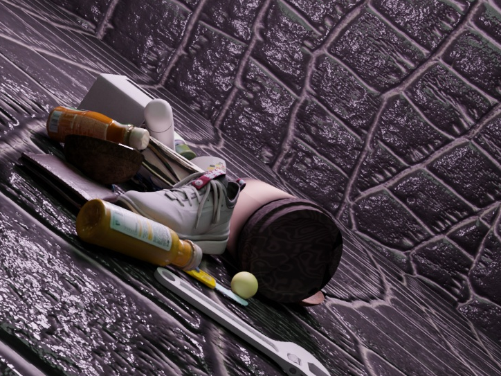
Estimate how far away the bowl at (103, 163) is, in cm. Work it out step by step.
Opposite edges: (63, 146), (139, 168)
Real size ≈ 11.9 cm
Size in pixels = √((139 − 63)² + (168 − 146)²) = 79 px
Focal length ≈ 630 px
Distance from the camera = focal length × real size ÷ size in pixels = 630 × 11.9 ÷ 79 = 94.9 cm
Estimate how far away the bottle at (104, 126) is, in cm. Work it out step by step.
Opposite edges: (46, 121), (149, 139)
Real size ≈ 16.6 cm
Size in pixels = √((149 − 46)² + (139 − 121)²) = 105 px
Distance from the camera = focal length × real size ÷ size in pixels = 630 × 16.6 ÷ 105 = 99.6 cm
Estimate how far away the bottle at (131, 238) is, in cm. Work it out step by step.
Opposite edges: (76, 216), (201, 257)
Real size ≈ 16.6 cm
Size in pixels = √((201 − 76)² + (257 − 216)²) = 132 px
Distance from the camera = focal length × real size ÷ size in pixels = 630 × 16.6 ÷ 132 = 79.2 cm
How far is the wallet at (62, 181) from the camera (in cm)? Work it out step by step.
Opposite edges: (25, 152), (100, 199)
Real size ≈ 11.9 cm
Size in pixels = √((100 − 25)² + (199 − 152)²) = 89 px
Distance from the camera = focal length × real size ÷ size in pixels = 630 × 11.9 ÷ 89 = 84.2 cm
